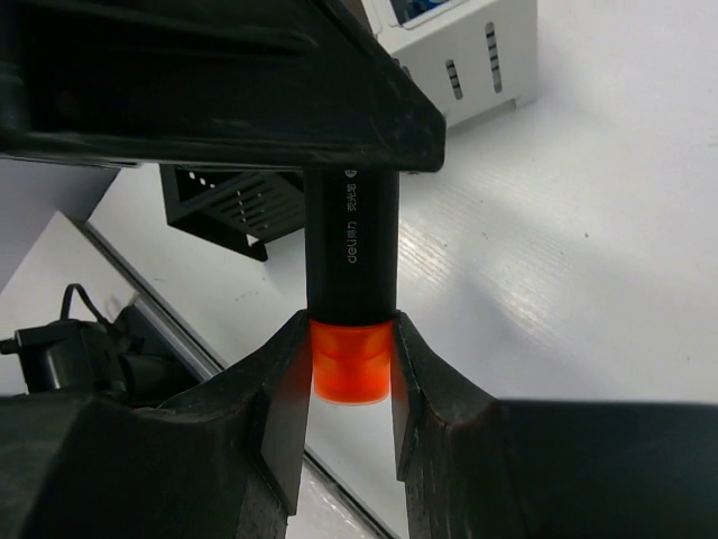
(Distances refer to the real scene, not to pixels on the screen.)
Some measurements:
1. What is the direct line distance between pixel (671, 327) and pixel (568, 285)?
Approx. 7.3 cm.
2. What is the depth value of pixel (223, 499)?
Approx. 6.1 cm.
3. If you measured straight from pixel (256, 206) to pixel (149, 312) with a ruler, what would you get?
Approx. 21.5 cm.
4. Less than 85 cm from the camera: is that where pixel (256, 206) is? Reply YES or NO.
YES.
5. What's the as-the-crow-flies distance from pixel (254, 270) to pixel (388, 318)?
Approx. 33.6 cm.
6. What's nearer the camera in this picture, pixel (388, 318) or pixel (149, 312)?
Pixel (388, 318).
